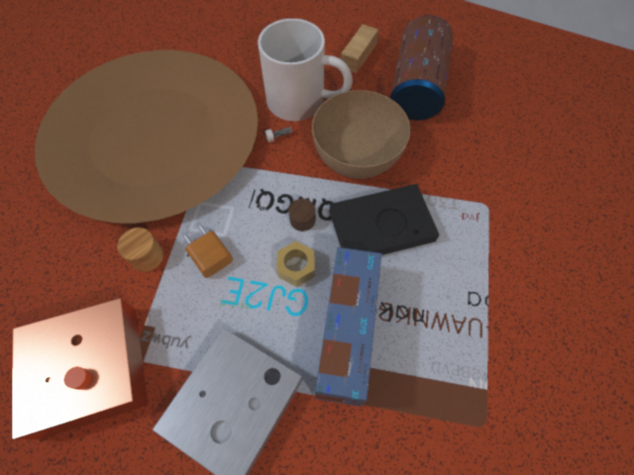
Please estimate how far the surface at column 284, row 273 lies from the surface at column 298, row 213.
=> 7 cm
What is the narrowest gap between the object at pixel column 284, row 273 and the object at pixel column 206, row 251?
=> 5 cm
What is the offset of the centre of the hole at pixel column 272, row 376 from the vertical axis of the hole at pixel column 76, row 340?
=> 18 cm
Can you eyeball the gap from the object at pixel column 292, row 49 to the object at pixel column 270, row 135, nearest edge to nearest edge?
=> 2 cm
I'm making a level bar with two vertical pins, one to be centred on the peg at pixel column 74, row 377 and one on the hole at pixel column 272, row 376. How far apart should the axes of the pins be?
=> 17 cm
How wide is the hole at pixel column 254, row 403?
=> 1 cm
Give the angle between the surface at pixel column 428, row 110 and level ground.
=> 90°
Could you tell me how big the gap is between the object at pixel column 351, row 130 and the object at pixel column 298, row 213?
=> 5 cm
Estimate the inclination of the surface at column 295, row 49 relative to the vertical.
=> 0°
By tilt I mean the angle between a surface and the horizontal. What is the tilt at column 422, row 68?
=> 4°
